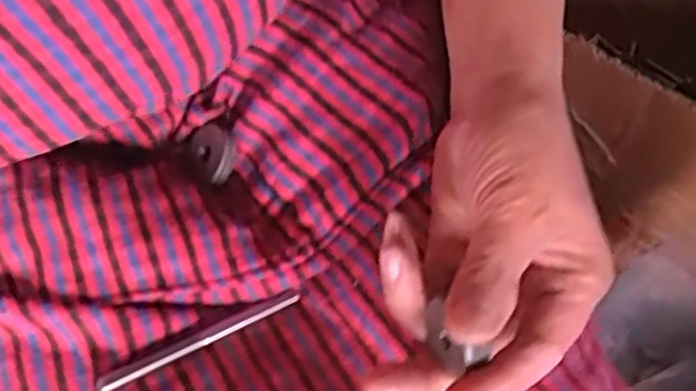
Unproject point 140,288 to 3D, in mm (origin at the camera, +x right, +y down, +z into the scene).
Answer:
(-87, 39, 304)

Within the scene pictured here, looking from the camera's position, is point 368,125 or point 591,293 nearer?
point 591,293

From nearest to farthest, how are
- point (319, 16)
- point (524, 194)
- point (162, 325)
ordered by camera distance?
point (524, 194), point (162, 325), point (319, 16)

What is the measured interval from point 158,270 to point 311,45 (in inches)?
4.80

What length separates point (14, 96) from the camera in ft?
0.804

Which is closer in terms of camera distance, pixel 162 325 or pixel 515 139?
pixel 515 139

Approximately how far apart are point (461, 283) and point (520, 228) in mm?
30

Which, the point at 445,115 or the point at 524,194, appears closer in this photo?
the point at 524,194

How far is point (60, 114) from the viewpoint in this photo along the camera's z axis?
10.23 inches

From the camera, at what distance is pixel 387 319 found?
297 millimetres

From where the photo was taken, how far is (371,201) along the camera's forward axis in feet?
1.034

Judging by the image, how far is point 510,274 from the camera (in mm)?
241

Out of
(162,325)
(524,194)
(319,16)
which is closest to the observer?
(524,194)

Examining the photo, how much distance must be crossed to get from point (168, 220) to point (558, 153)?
165mm

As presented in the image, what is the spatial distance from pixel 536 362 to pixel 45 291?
0.198 m

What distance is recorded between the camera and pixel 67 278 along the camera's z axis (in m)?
0.302

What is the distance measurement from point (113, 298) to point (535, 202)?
17.4cm

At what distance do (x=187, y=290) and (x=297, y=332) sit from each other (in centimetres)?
5.3

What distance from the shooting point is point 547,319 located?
0.248m

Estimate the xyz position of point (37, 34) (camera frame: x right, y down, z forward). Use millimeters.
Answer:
(-94, -49, 225)

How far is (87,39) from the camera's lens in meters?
0.236

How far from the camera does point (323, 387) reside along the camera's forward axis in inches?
11.91

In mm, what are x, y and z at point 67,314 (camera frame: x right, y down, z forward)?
(-113, 48, 294)
